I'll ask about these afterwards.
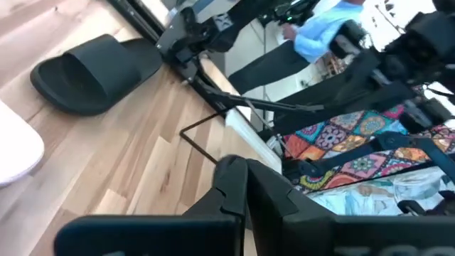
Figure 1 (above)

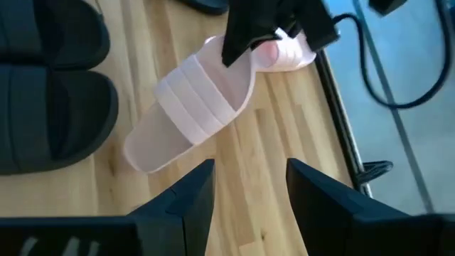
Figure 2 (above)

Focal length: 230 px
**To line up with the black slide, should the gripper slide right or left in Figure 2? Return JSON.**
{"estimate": "left"}

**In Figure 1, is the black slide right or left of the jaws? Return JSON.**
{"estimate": "left"}

